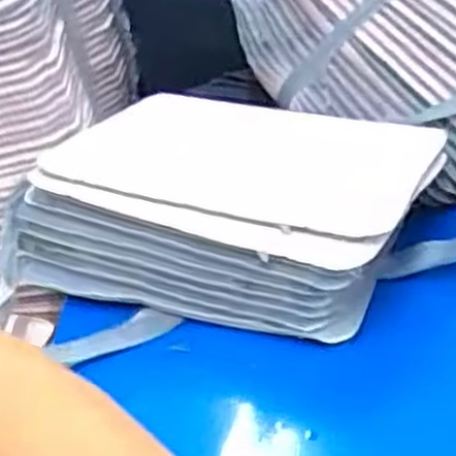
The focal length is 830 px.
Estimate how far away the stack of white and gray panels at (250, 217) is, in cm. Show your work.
Opposite edges: (28, 175), (395, 233)
True size ≈ 35.1 cm
Size in the image = √((395 − 28)² + (233 − 175)²) = 372 px
Depth = focal length × true size ÷ size in the image = 830 × 35.1 ÷ 372 = 78.3 cm
